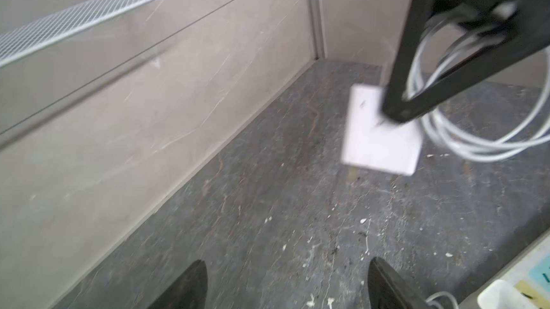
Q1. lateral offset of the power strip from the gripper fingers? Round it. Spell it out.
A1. twenty-four centimetres right

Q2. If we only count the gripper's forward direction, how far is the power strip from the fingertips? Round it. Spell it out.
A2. six centimetres

